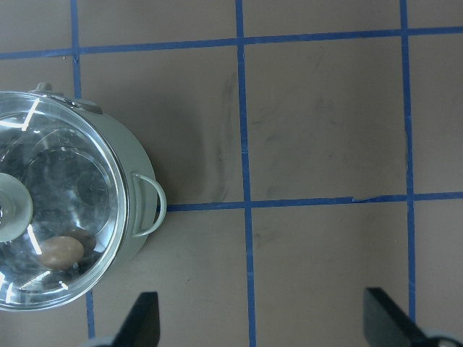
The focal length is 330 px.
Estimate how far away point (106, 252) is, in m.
0.373
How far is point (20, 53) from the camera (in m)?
0.490
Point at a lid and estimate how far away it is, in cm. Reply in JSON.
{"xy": [63, 202], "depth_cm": 45.5}
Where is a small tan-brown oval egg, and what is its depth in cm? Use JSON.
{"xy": [61, 251], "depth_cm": 44.0}
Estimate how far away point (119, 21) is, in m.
0.485
